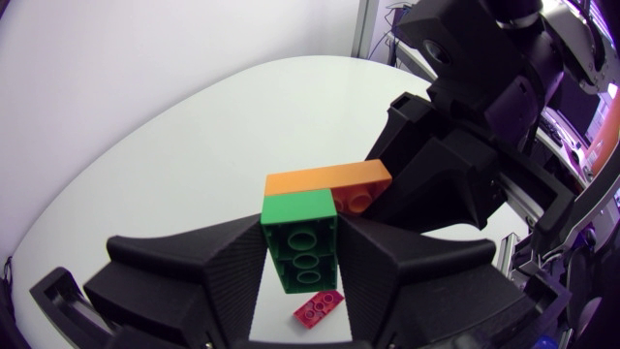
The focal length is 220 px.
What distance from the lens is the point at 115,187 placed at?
35.6 cm

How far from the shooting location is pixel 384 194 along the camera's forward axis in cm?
10.2

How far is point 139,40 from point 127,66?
71 mm

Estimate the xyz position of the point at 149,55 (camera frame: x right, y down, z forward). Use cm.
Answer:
(-38.3, -26.0, 42.2)

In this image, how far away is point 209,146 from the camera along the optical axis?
0.445m

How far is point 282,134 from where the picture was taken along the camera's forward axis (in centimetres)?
47.7

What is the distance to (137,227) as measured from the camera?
306mm

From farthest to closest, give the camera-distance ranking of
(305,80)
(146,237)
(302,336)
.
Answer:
1. (305,80)
2. (146,237)
3. (302,336)

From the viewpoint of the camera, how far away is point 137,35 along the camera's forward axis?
0.361 m

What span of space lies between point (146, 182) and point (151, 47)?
13.35 inches

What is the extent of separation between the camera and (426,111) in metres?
0.116

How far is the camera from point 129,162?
0.405 m

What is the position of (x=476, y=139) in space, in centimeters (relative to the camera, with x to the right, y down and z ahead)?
(7.8, -0.8, 7.4)

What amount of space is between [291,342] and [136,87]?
63.4cm

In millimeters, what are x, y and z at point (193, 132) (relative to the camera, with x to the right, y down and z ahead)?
(-251, -60, 475)

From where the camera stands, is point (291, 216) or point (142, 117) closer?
point (291, 216)

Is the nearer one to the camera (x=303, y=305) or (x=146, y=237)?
(x=303, y=305)

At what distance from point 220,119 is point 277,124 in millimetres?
143

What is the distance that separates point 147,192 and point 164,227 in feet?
0.311

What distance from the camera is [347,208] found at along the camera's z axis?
0.362 ft

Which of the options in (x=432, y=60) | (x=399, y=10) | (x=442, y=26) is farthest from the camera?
(x=399, y=10)

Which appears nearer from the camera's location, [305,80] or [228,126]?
[228,126]

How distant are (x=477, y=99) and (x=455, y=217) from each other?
0.061 m
